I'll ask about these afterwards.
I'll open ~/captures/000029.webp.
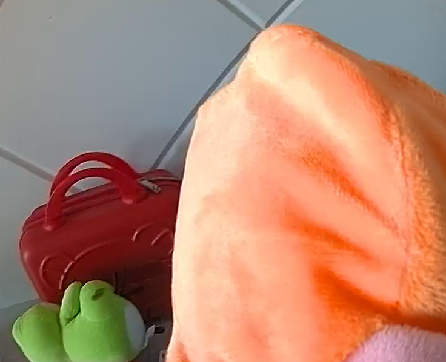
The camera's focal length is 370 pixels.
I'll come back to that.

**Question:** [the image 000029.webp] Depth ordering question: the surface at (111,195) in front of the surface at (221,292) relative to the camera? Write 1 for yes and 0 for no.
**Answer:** 0

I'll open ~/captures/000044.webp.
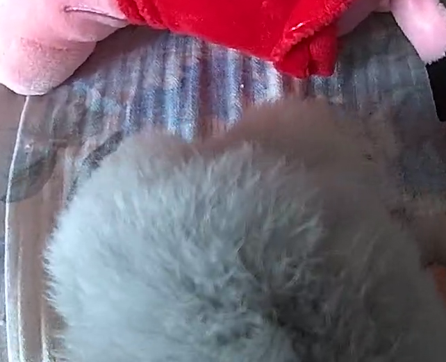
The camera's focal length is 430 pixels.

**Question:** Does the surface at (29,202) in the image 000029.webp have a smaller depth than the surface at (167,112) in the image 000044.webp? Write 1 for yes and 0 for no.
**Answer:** 0

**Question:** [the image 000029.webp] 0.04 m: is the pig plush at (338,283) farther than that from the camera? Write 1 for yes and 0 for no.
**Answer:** 1

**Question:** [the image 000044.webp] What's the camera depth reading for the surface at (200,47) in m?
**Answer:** 0.179 m

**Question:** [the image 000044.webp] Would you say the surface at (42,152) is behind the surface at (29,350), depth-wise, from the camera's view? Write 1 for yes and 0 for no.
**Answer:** 1

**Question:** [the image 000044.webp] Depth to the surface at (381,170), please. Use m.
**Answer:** 0.144 m

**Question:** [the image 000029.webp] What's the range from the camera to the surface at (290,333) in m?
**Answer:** 0.068 m

